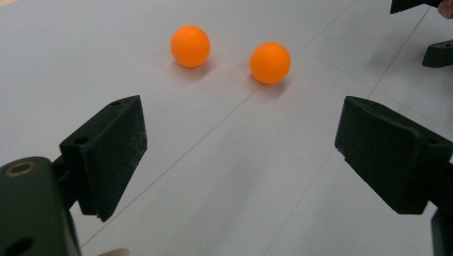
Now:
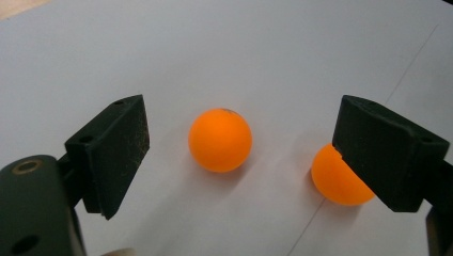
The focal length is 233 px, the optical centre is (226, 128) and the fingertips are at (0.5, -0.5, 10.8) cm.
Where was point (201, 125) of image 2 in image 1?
[178, 37]
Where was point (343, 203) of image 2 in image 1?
[269, 81]
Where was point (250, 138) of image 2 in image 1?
[209, 46]
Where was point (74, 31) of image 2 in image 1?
out of view
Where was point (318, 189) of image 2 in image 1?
[255, 77]
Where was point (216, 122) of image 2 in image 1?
[187, 35]
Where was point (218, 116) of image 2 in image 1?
[188, 30]
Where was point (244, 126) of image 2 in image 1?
[205, 38]
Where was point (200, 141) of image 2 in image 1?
[177, 47]
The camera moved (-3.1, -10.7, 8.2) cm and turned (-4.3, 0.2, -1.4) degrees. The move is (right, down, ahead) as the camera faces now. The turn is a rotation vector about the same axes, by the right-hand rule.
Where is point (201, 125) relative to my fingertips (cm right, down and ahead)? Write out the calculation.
Same point in image 1: (178, 37)
Lens distortion: small
Corrected for the turn = (178, 37) rotated by (4.3, -0.2, 1.4) degrees = (178, 15)
Parallax in y = 15 − 125 = -110 px
Pixels from centre = 15 − 128 = -113 px
Depth = (focal length × move down − pixels from centre × move ahead) / parallax = (233 × (-10.7) − (-113) × 8.2) / (-110) = (-2493.1 − (-926.6)) / (-110) = -1566.5 / (-110) = 14.2 cm
Right of the camera = (x − centre x) × depth / focal length = (201 − 226) × 14.2 / 233 = -1.5 cm
Down from the camera = (y − centre y) × depth / focal length = (125 − 128) × 14.2 / 233 = -0.2 cm
Offset = (right, down, depth) − fingertips = (-1.5, -0.2, 14.2) − (0.5, -0.5, 10.8) = (-2.0, 0.3, 3.4) cm
Would closing now pinch that exact spot? no
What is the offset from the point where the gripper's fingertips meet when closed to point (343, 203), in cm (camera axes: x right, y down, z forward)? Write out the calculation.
Same point in image 1: (269, 81)
Lens distortion: small
Corrected for the turn = (269, 81) rotated by (4.3, -0.2, 1.4) degrees = (270, 64)
Parallax in y = 64 − 203 = -139 px
Pixels from centre = 64 − 128 = -64 px
Depth = (focal length × move down − pixels from centre × move ahead) / parallax = (233 × (-10.7) − (-64) × 8.2) / (-139) = (-2493.1 − (-524.8)) / (-139) = -1968.3 / (-139) = 14.2 cm
Right of the camera = (x − centre x) × depth / focal length = (343 − 226) × 14.2 / 233 = 7.1 cm
Down from the camera = (y − centre y) × depth / focal length = (203 − 128) × 14.2 / 233 = 4.6 cm
Offset = (right, down, depth) − fingertips = (7.1, 4.6, 14.2) − (0.5, -0.5, 10.8) = (6.6, 5.1, 3.4) cm
Would closing now pinch that exact spot? no
